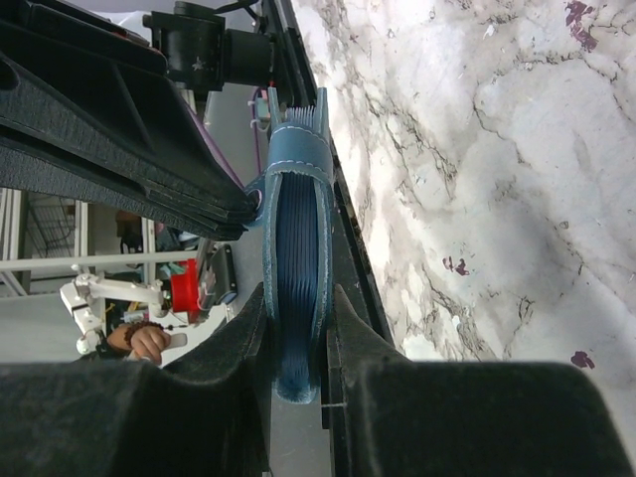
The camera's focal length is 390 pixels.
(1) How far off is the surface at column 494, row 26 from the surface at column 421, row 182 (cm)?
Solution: about 9.8 cm
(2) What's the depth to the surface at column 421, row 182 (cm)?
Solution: about 26.3 cm
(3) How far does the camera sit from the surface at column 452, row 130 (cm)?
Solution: about 23.5 cm
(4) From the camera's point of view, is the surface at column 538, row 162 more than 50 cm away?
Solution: no
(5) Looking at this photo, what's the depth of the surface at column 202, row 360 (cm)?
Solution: about 7.8 cm
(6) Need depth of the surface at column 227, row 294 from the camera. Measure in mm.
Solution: about 755 mm
